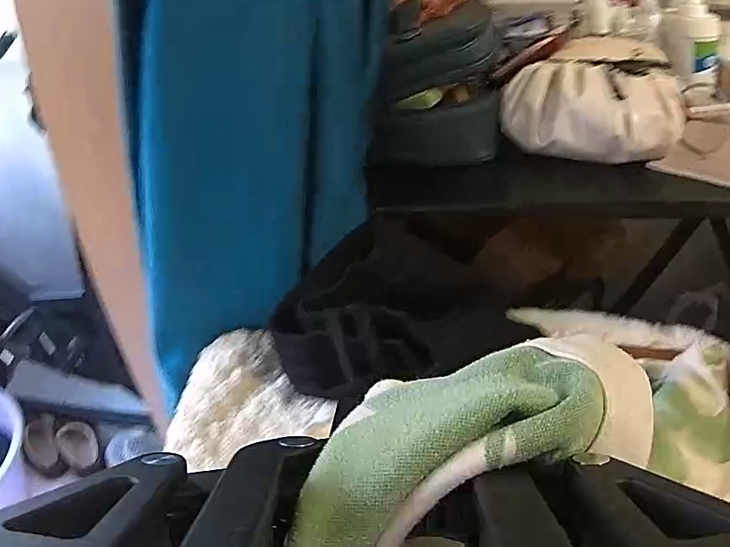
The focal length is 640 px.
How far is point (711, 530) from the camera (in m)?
0.072
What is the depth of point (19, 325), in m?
0.998
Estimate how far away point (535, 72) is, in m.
0.654
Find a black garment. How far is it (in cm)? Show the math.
Pixel: (387, 307)
Edges: (278, 353), (469, 271)
Size in the image = sqrt((469 - 278)^2 + (353 - 271)^2) = 208 px
Actual size ≈ 19.3 cm
Distance = focal length * actual size / size in the image = 640 * 19.3 / 208 = 59.4 cm
